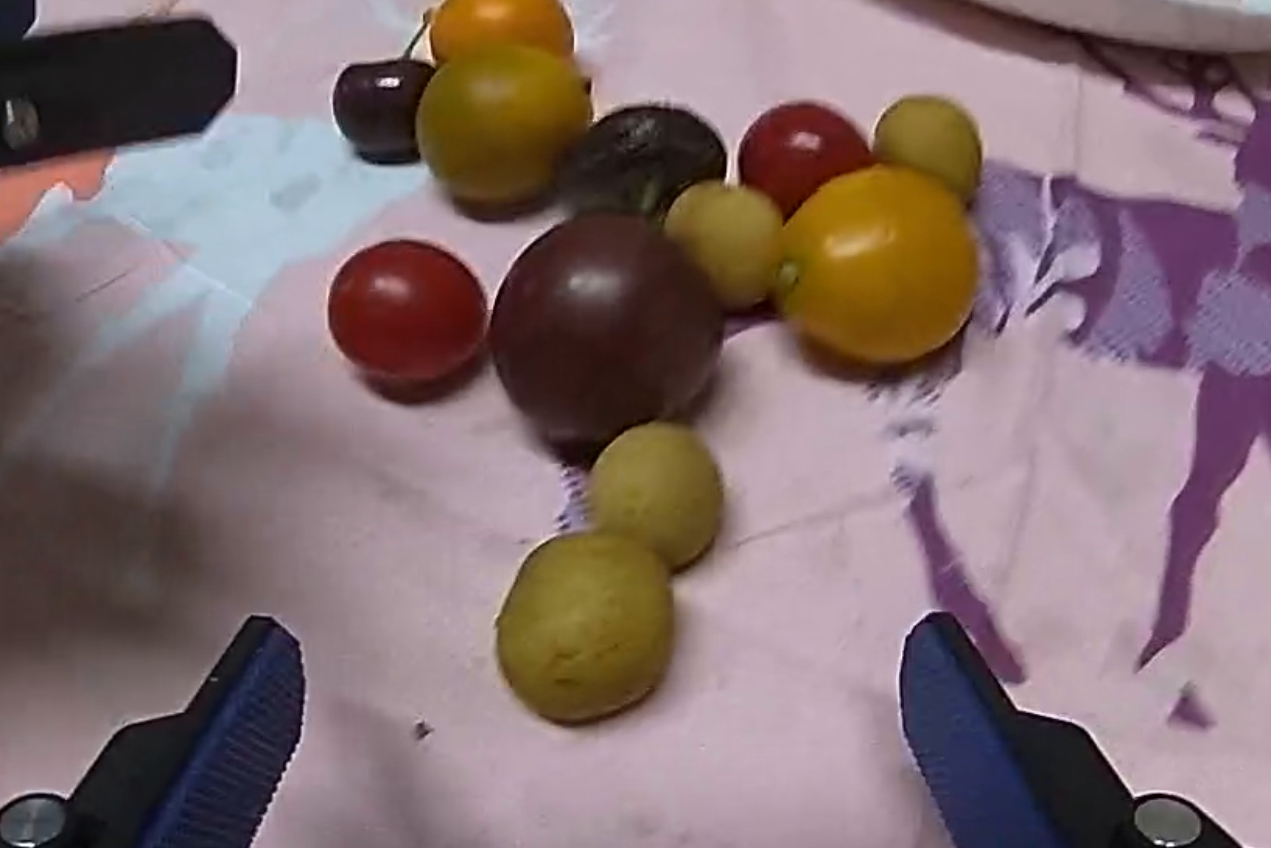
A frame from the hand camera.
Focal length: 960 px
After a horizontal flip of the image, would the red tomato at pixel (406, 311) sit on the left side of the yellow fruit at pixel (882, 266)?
No
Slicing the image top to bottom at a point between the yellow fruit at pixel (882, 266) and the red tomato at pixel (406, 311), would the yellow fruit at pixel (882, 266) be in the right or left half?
Right
